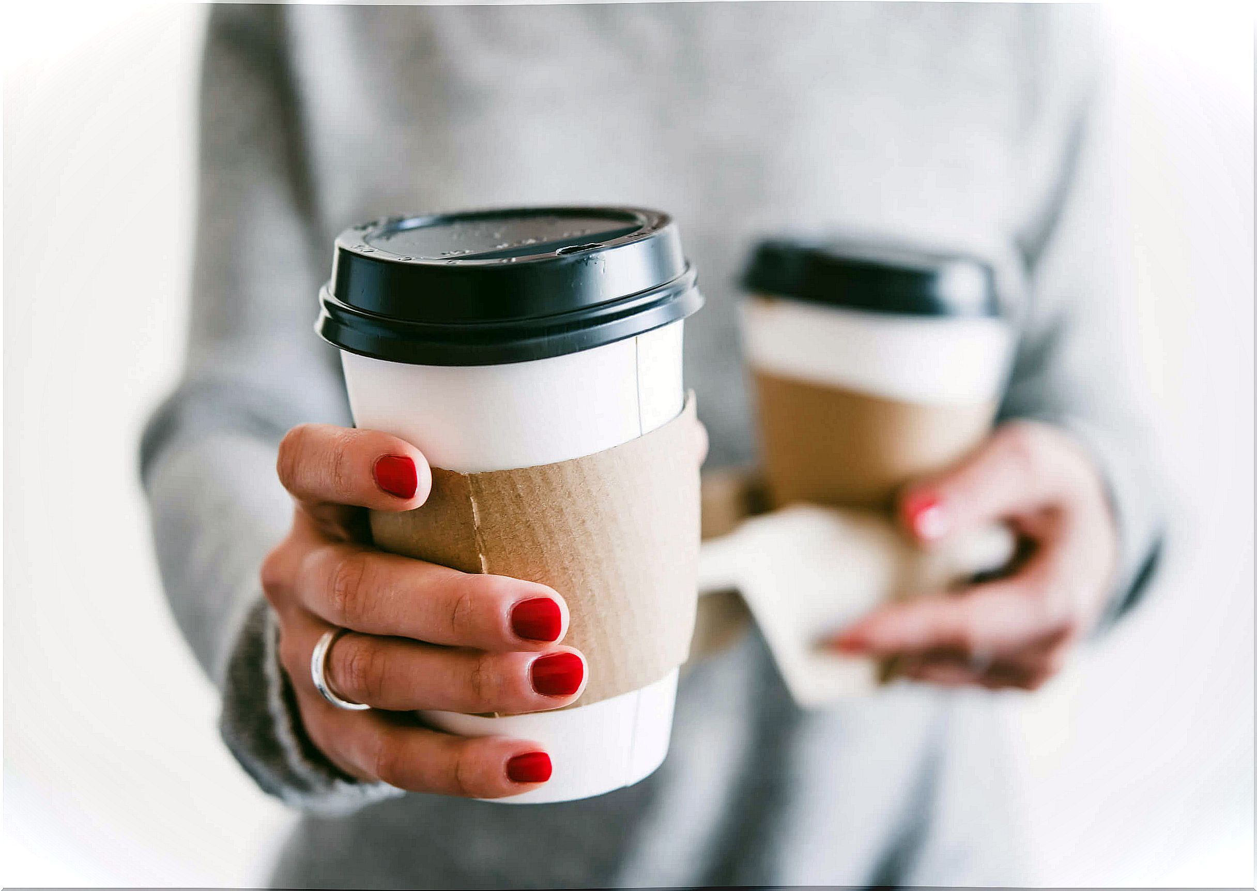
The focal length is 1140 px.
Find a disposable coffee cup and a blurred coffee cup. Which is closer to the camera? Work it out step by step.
Disposable coffee cup: at (530, 399), depth ~ 25.9 cm
Blurred coffee cup: at (868, 365), depth ~ 40.1 cm
Compare the depths: 25.9 < 40.1
Closer to the camera: disposable coffee cup
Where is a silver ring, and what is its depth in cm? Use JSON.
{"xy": [322, 671], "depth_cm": 30.7}
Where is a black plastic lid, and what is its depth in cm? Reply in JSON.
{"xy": [504, 283], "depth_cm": 24.8}
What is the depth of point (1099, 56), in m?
0.525
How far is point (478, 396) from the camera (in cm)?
25.8
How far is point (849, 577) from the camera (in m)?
0.436
